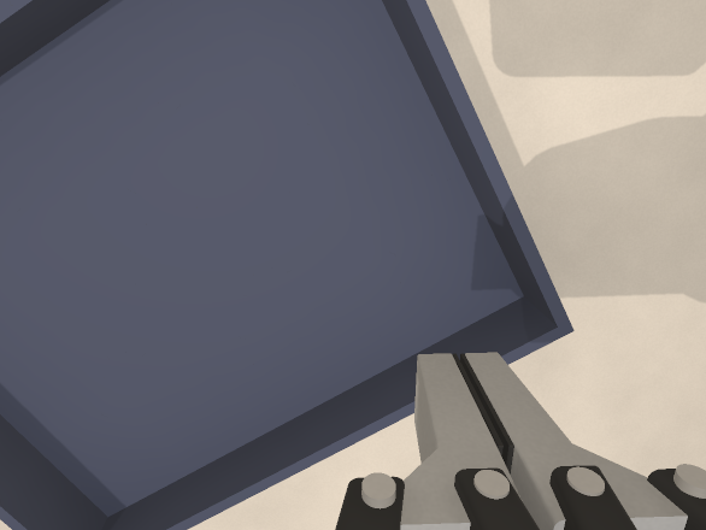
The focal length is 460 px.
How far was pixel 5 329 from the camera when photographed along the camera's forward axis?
0.501 ft

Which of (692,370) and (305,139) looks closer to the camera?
(305,139)

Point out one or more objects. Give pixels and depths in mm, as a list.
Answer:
- tray [212,242]: 149 mm

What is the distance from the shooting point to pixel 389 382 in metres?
0.162

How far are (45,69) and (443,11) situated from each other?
0.116 m

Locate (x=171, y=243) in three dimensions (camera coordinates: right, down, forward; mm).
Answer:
(-59, -7, 148)

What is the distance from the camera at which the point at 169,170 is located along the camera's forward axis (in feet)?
0.459

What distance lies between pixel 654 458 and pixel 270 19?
227 millimetres

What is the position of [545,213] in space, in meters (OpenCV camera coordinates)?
(0.066, -0.018, 0.158)

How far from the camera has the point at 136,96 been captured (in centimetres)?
13.2

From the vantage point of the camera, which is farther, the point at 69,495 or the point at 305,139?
the point at 69,495

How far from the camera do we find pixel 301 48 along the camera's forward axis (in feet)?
0.433

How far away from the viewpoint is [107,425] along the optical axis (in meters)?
0.168

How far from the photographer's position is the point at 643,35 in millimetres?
141

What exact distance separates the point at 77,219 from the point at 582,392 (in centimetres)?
19.5

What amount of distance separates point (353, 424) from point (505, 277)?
7.3 centimetres

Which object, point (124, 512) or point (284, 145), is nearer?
point (284, 145)

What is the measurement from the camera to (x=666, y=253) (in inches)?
6.56
